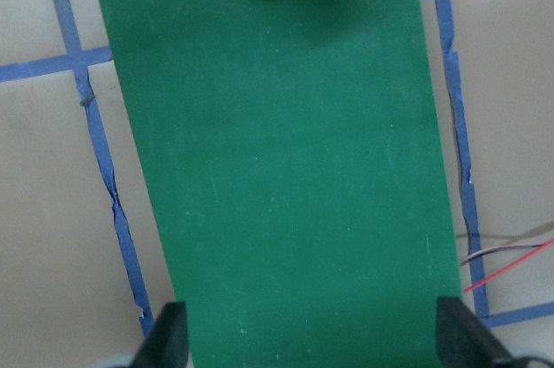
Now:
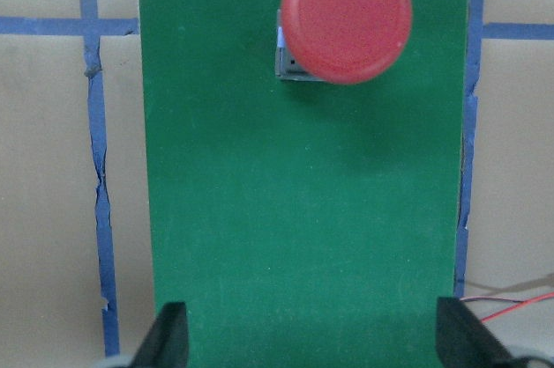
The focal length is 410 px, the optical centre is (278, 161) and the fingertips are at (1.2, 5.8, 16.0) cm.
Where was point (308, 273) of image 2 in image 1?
[309, 255]
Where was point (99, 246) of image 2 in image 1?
[124, 259]
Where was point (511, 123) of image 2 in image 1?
[496, 71]
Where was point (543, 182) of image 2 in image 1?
[541, 122]
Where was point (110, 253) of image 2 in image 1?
[136, 265]
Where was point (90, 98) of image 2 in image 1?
[90, 125]
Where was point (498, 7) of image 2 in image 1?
out of view
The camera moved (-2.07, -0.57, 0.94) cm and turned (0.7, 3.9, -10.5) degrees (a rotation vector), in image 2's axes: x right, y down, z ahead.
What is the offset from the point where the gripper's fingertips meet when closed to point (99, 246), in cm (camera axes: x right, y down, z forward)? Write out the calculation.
Match in image 1: (124, 259)
Lens distortion: small
With the camera's turn undone = (124, 259) rotated by (-0.7, -3.9, 10.5) degrees = (74, 234)
Parallax in x = 74 - 99 = -25 px
Pixels from centre = 74 - 278 = -204 px
Depth = (focal length * move right - pixels from centre * move ahead) / parallax = (410 * (-2.07) - (-204) * 0.94) / (-25) = (-848.7 - (-191.76)) / (-25) = -656.94 / (-25) = 26.3 cm
Right of the camera = (x - centre x) * depth / focal length = (99 - 278) * 26.3 / 410 = -11.5 cm
Down from the camera = (y - centre y) * depth / focal length = (246 - 161) * 26.3 / 410 = 5.5 cm
From the fingertips = (right, down, depth) - fingertips = (-11.5, 5.5, 26.3) - (1.2, 5.8, 16.0) = (-12.7, -0.3, 10.3) cm
Between the fingers? no
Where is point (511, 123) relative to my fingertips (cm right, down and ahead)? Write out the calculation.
Match in image 1: (496, 71)
Lens distortion: small
With the camera's turn undone = (496, 71) rotated by (-0.7, -3.9, 10.5) degrees = (473, 116)
Parallax in x = 473 - 511 = -38 px
Pixels from centre = 473 - 278 = 195 px
Depth = (focal length * move right - pixels from centre * move ahead) / parallax = (410 * (-2.07) - 195 * 0.94) / (-38) = (-848.7 - 183.3) / (-38) = -1032 / (-38) = 27.2 cm
Right of the camera = (x - centre x) * depth / focal length = (511 - 278) * 27.2 / 410 = 15.5 cm
Down from the camera = (y - centre y) * depth / focal length = (123 - 161) * 27.2 / 410 = -2.5 cm
From the fingertips = (right, down, depth) - fingertips = (15.5, -2.5, 27.2) - (1.2, 5.8, 16.0) = (14.3, -8.3, 11.2) cm
Between the fingers? no
